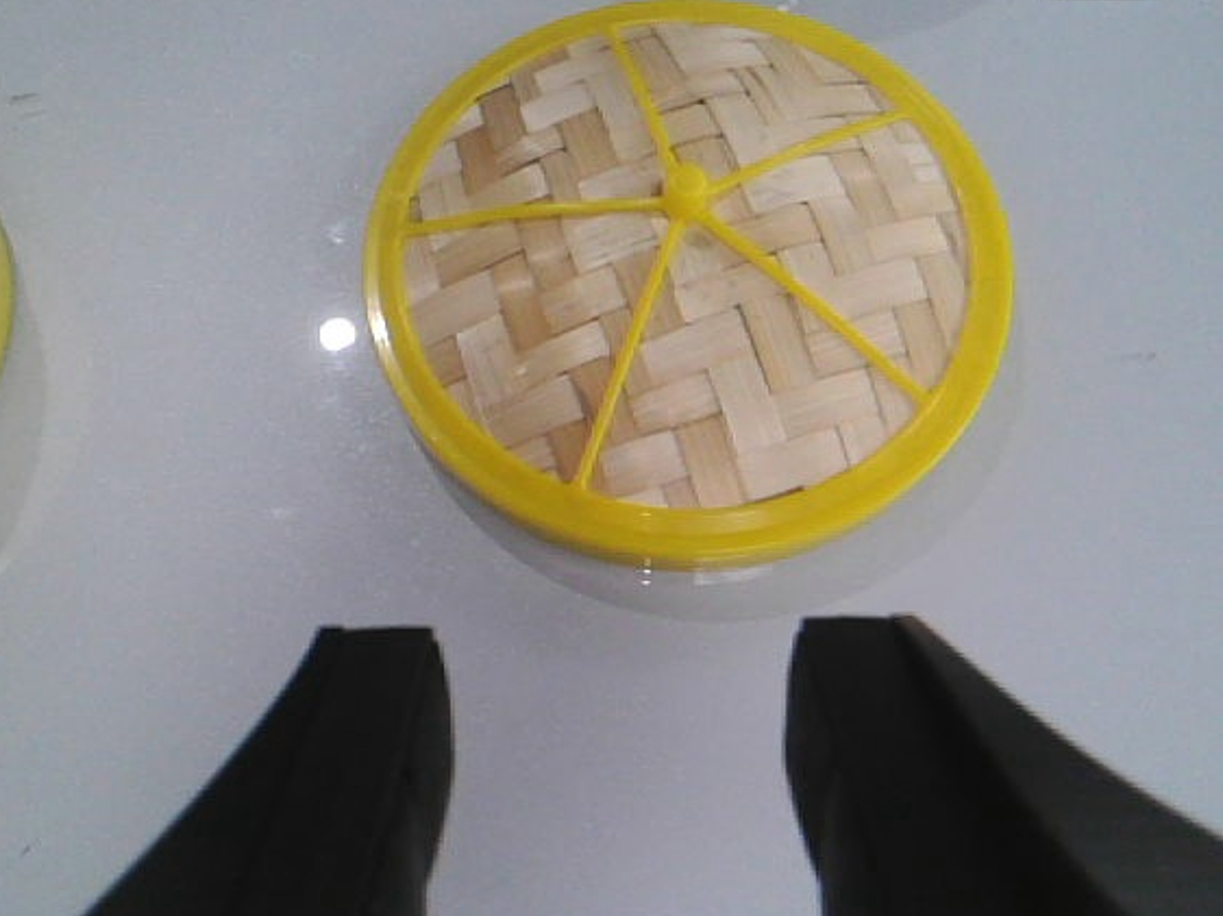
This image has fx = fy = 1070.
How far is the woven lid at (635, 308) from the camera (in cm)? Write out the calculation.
Real size ≈ 21.7 cm
Opposite edges: (419, 425), (961, 133)
Size in the image = √((961 − 419)² + (425 − 133)²) = 616 px
Distance from the camera = focal length × real size ÷ size in the image = 1070 × 21.7 ÷ 616 = 37.7 cm
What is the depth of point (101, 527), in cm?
34.9
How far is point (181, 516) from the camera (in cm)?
35.0
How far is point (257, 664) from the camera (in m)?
0.33
